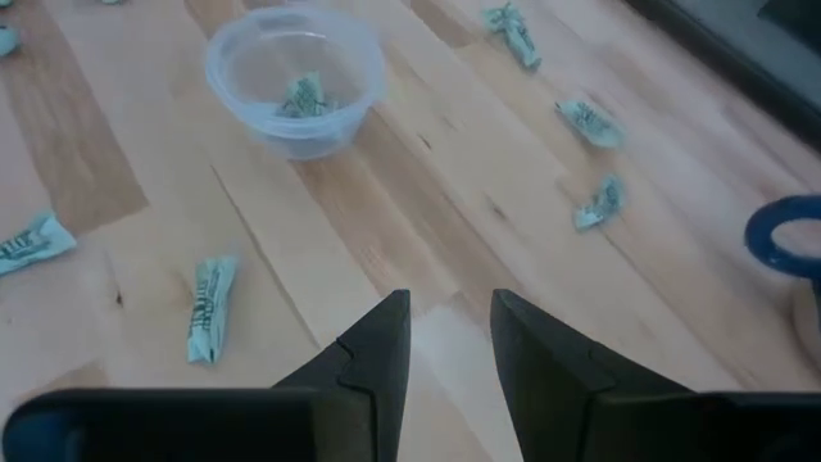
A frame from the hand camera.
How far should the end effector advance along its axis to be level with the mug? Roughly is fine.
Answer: Around 14cm
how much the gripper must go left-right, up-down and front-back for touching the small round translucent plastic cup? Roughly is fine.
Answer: 10cm to the left, 8cm up and 22cm forward
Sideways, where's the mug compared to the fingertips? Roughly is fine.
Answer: 22cm to the right
